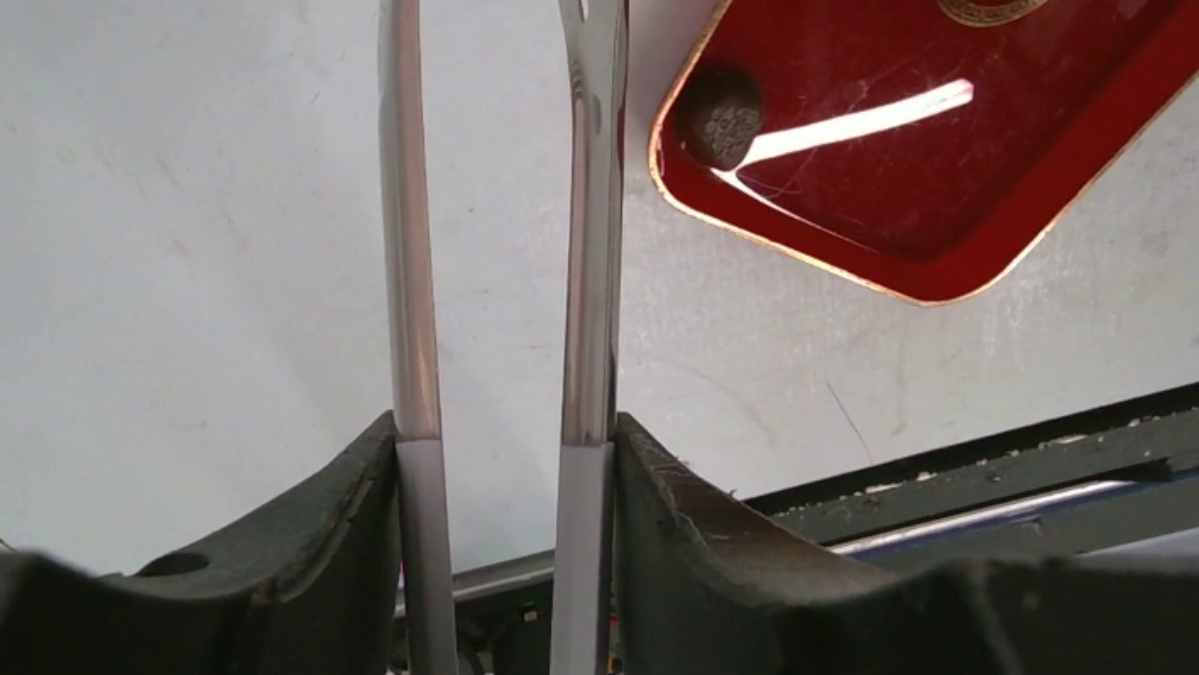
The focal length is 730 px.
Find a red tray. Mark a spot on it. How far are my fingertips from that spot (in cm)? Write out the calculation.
Where the fingertips would meet: at (507, 423), depth ≈ 14.9 cm
Red tray: at (939, 65), depth ≈ 25.6 cm
Ahead = object depth - fingertip depth = 25.6 - 14.9 = 10.7 cm
Right of the fingertips ≈ 15.2 cm
Down from the fingertips ≈ -11.4 cm
Distance = √(ahead² + right² + down²) = √(10.7² + 15.2² + (-11.4)²) = 21.8 cm
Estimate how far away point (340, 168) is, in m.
0.260
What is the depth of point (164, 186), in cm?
25.8
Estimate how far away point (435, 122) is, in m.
0.253
